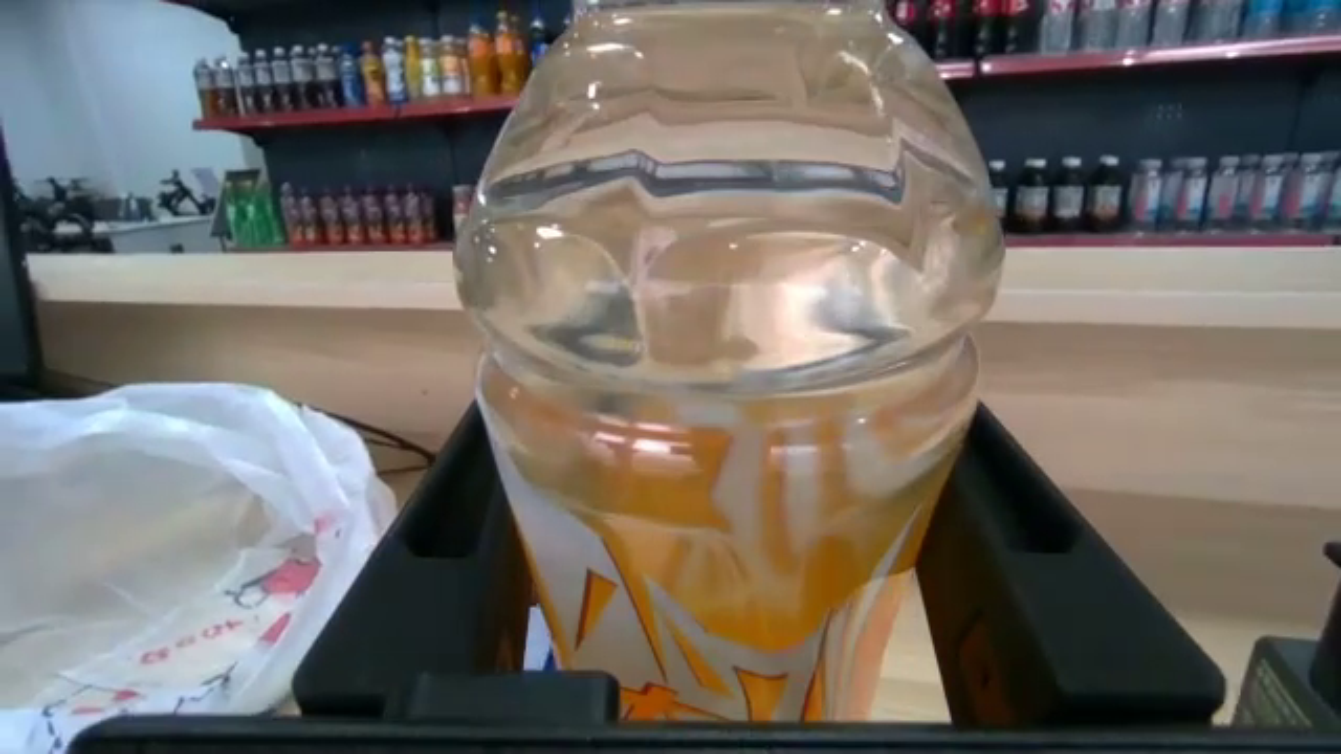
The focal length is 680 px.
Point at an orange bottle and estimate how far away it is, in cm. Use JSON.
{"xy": [482, 45], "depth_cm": 201.4}
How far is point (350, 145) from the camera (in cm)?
227.5
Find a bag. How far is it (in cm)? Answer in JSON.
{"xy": [198, 505], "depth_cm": 47.8}
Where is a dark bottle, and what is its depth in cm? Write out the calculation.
Location: (1069, 187)
Edges: (1065, 231), (1070, 156)
Span in pixels = √((1070 − 1065)² + (231 − 156)²) = 75 px
True span ≈ 19.6 cm
Distance from the camera = focal length × true span ÷ span in pixels = 680 × 19.6 ÷ 75 = 177.7 cm
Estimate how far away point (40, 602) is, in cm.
43.5
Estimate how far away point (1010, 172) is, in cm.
181.8
